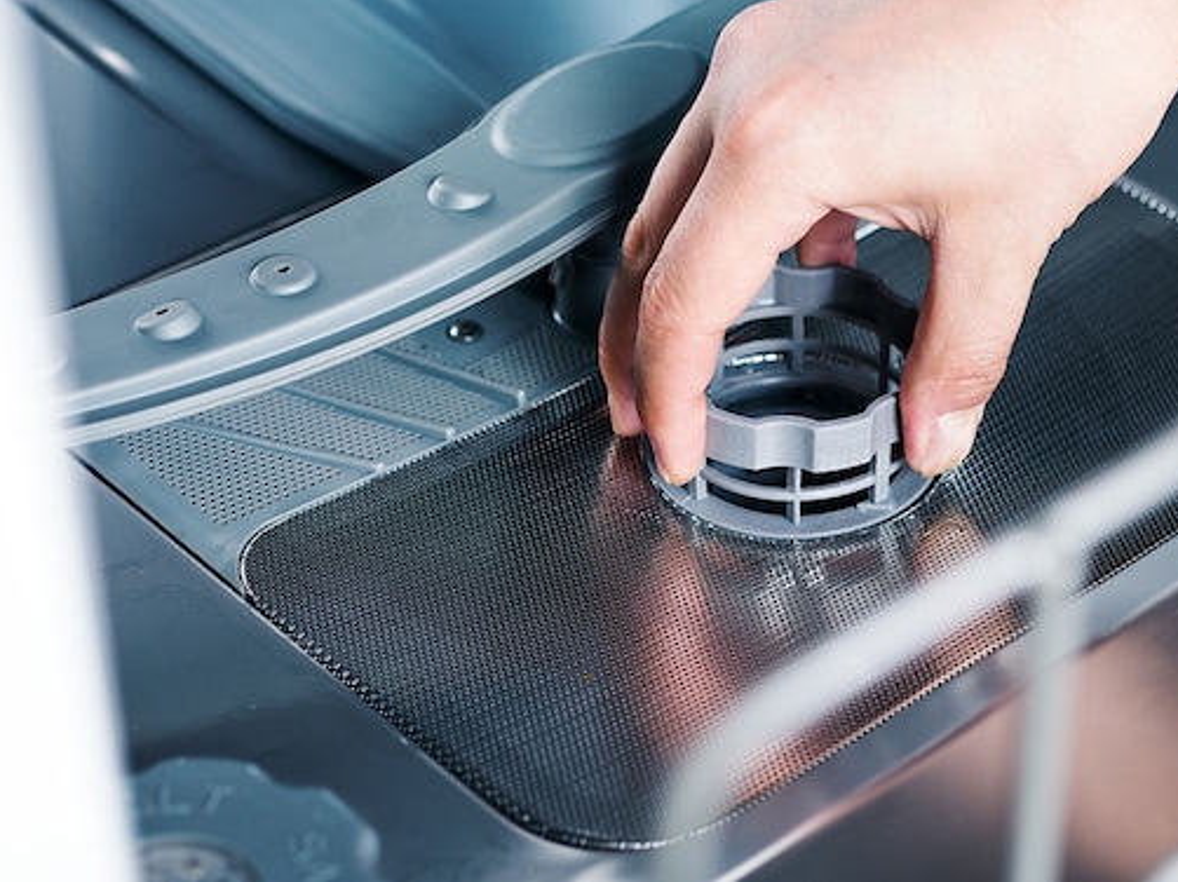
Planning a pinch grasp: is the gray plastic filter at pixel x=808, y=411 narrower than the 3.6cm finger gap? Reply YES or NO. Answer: NO
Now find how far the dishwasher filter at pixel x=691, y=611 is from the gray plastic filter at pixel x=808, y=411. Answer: 8.6cm
